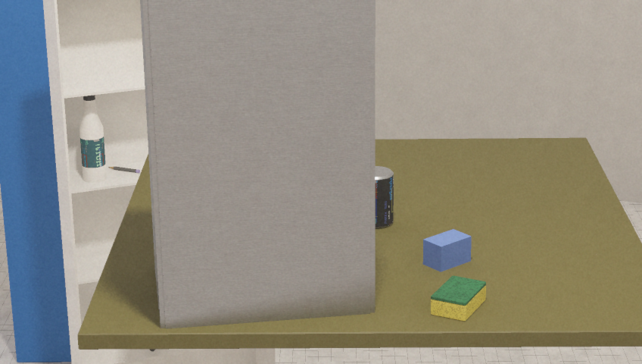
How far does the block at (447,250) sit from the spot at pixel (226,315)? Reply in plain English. approx 45 centimetres
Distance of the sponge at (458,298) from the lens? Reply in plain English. 244 centimetres or so.
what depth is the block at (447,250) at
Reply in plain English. 263 centimetres from the camera.
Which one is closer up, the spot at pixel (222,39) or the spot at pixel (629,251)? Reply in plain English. Looks like the spot at pixel (222,39).
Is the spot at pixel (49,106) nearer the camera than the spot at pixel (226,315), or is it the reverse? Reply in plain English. The spot at pixel (226,315) is the nearer one.
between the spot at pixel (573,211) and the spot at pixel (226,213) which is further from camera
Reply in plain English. I'd go with the spot at pixel (573,211).
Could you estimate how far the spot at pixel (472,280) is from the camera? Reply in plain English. Looks like 251 centimetres.
